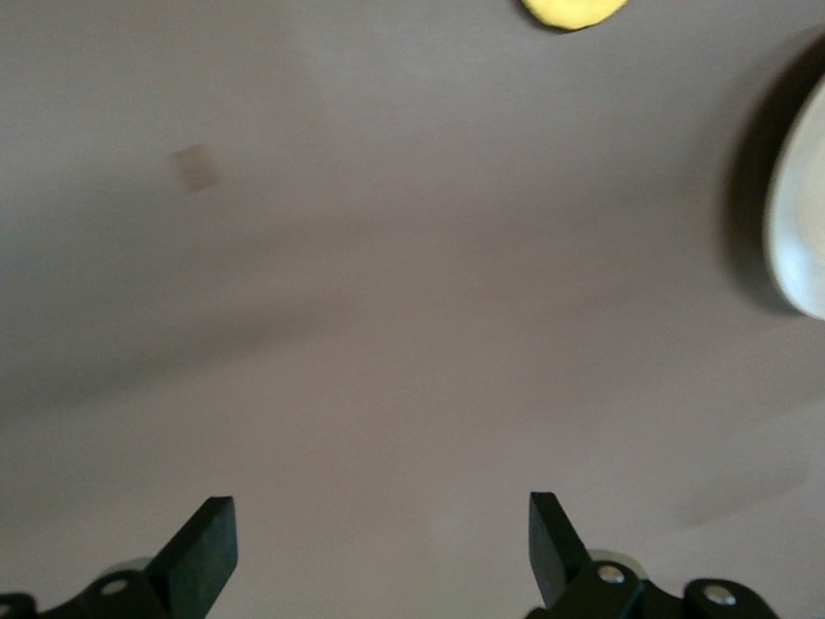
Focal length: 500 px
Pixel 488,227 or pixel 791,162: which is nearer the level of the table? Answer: Pixel 488,227
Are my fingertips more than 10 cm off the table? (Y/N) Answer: Y
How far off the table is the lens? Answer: Approximately 39.7 cm
